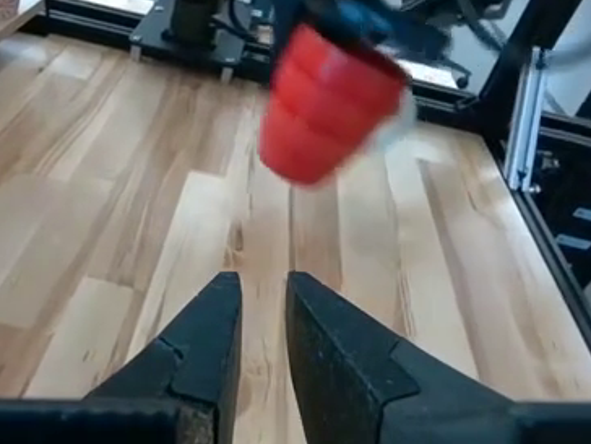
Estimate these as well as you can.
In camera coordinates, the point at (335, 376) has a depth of 7.9 cm.
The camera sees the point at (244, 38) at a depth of 62.0 cm.
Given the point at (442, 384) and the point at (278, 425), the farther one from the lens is the point at (278, 425).
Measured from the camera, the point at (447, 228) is 48.5 cm away.
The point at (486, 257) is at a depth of 46.6 cm.
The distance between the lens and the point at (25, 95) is 46.4 cm.
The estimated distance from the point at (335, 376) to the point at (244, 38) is 59.6 cm.
